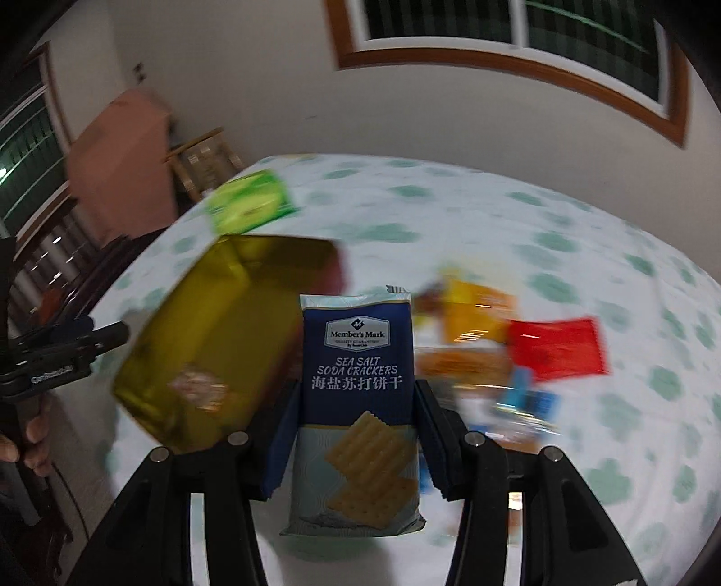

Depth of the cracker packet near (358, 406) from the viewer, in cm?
I'd say 10.7 cm.

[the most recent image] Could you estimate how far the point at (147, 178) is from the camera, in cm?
It's roughly 139.1 cm from the lens.

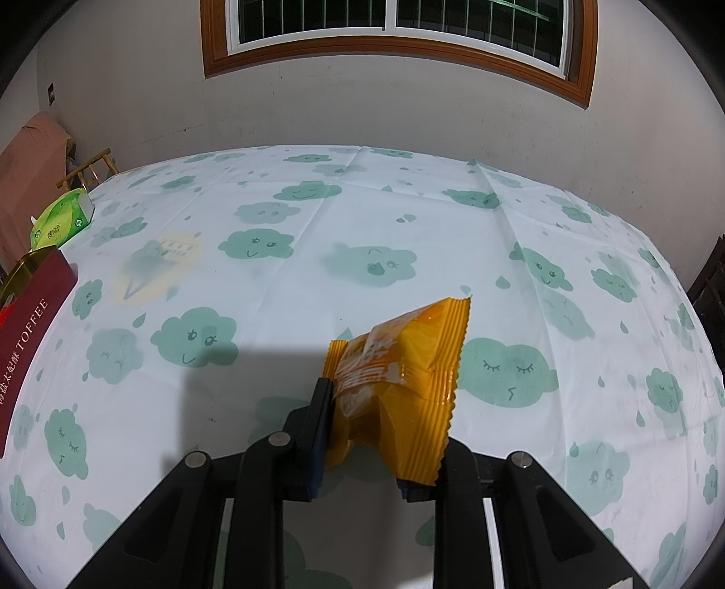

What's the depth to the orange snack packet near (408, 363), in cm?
Estimated at 8.0 cm.

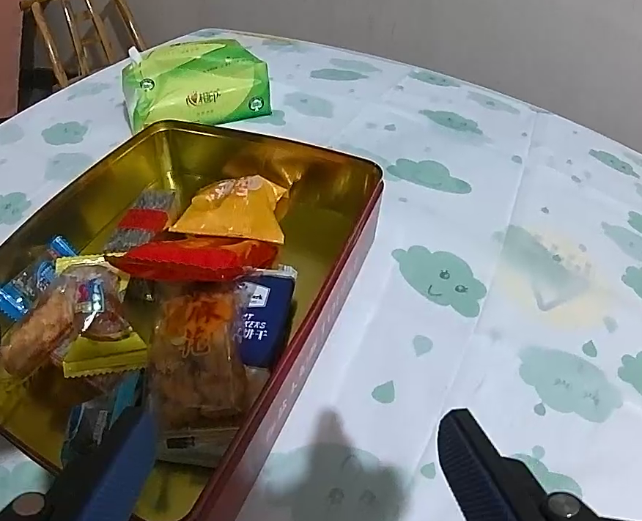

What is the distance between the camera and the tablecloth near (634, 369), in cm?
Around 23.1 cm.

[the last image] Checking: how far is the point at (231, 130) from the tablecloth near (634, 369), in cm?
About 31.3 cm.

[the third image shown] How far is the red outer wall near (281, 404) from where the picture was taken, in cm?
Somewhere near 17.6 cm.

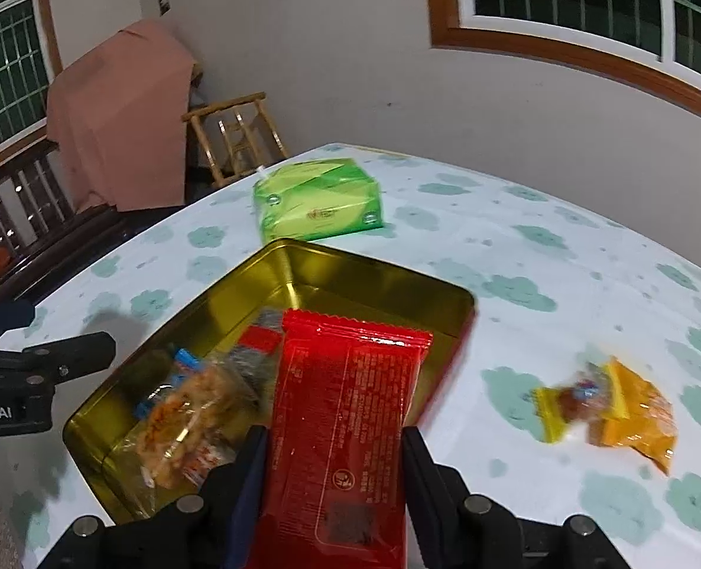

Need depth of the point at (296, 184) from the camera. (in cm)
38.0 cm or so.

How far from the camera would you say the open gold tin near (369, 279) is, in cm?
The camera is 28.0 cm from the open gold tin near (369, 279).

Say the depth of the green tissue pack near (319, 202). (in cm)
The depth is 37.6 cm.

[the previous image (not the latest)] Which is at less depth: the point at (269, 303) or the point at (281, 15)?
The point at (269, 303) sits closer.

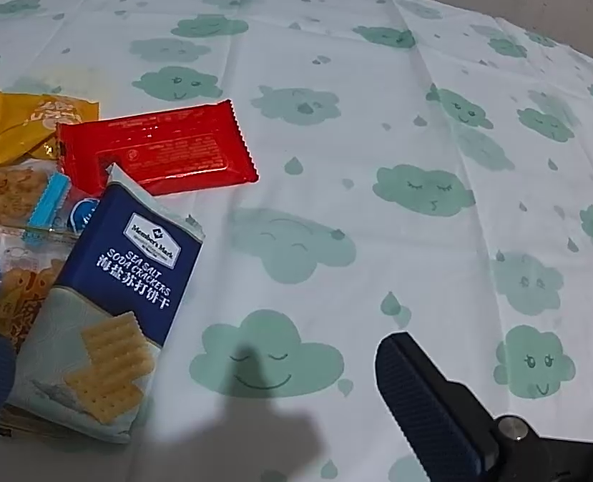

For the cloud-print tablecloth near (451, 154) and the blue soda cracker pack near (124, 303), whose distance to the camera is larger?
The cloud-print tablecloth is more distant.

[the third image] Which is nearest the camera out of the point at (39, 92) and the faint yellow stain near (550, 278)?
The nearer one is the faint yellow stain near (550, 278).

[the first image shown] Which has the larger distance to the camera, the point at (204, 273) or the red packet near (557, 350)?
The point at (204, 273) lies farther out.

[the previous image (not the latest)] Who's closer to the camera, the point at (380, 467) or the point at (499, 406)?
The point at (380, 467) is nearer the lens.

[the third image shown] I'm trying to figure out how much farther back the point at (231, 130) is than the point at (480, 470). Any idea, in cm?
Something like 21.6 cm.

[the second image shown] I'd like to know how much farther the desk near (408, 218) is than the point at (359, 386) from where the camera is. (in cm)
Roughly 15.0 cm farther from the camera.

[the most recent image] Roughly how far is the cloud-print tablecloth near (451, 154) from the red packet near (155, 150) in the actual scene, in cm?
Just about 21.1 cm.

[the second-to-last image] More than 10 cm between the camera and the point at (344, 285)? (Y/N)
Y

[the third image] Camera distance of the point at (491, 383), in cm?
About 22.3 cm from the camera.

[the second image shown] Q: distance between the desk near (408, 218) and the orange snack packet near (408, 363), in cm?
I get 18.6 cm.

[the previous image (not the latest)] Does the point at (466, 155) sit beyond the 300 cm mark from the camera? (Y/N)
N

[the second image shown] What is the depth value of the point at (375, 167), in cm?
31.5 cm.

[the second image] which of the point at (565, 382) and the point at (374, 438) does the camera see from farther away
The more distant is the point at (565, 382).

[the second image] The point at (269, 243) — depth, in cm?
Depth: 20.8 cm.

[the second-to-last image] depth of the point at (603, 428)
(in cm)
Close to 17.5 cm.

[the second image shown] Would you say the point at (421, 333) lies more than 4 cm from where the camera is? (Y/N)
Y

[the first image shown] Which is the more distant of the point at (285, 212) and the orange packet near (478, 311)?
the point at (285, 212)

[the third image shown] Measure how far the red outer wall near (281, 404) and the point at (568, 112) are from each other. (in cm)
117.9 cm

